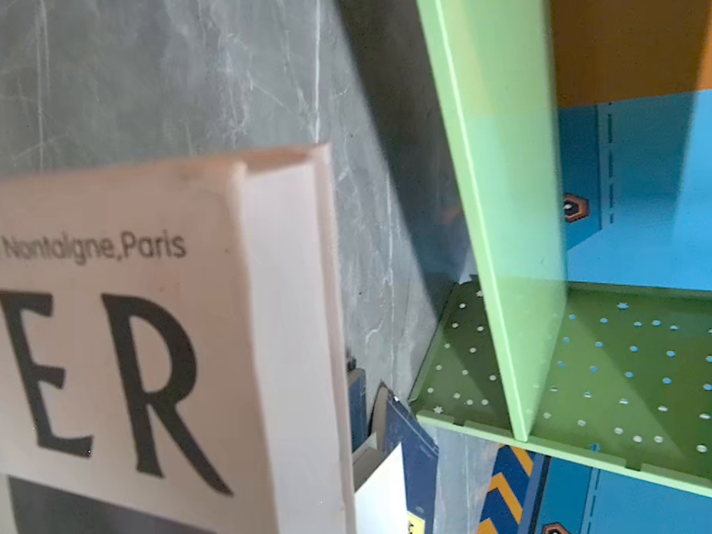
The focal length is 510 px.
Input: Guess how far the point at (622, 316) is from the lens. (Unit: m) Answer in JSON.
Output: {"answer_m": 0.583}
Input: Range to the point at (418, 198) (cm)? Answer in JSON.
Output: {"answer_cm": 56.1}
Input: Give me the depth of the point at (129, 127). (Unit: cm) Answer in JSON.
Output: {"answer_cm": 25.7}
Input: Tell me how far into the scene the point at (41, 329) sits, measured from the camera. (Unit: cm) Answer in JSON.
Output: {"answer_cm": 8.8}
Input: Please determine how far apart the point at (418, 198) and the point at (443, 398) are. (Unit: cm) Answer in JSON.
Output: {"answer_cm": 20.4}
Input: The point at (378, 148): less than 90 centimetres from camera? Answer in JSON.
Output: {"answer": true}
